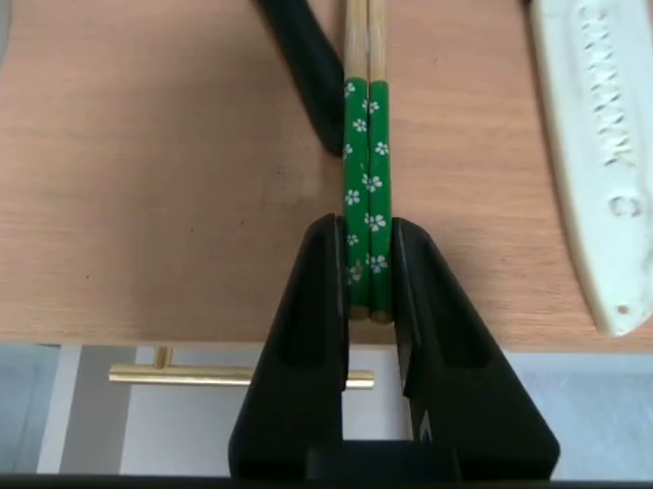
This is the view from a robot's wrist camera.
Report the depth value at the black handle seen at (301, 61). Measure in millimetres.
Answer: roughly 167 mm
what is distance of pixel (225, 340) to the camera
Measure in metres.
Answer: roughly 0.145 m
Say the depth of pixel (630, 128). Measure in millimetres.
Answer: roughly 163 mm
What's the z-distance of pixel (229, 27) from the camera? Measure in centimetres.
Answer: roughly 18.2 cm
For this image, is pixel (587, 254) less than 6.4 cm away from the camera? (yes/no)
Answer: no
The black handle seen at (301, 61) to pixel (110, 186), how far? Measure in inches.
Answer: roughly 3.3 in
